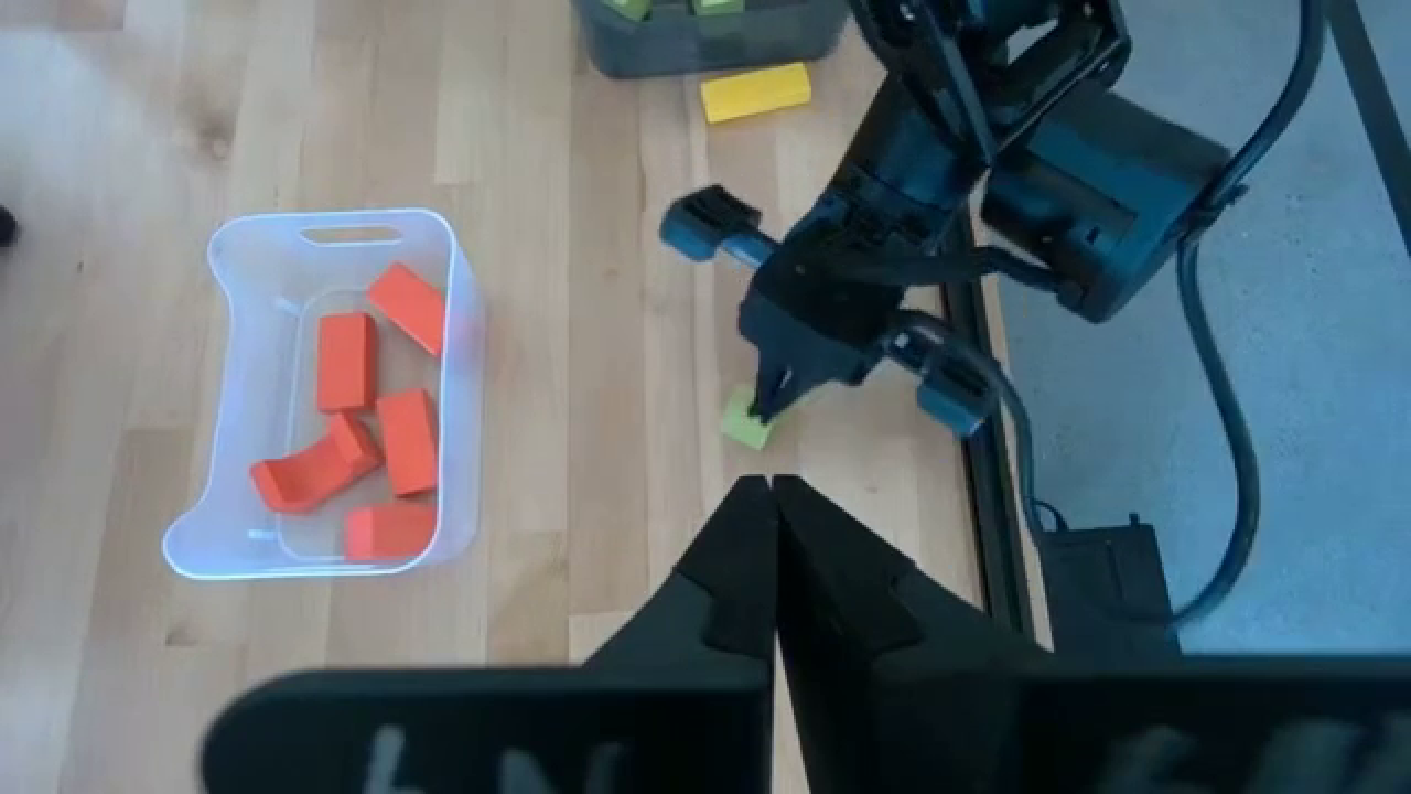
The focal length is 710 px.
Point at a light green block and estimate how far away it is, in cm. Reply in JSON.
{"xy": [741, 428], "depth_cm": 44.3}
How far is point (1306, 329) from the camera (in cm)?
133.0
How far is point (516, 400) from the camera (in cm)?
44.9
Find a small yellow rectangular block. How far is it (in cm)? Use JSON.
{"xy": [757, 91], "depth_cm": 49.2}
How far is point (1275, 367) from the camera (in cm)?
131.0
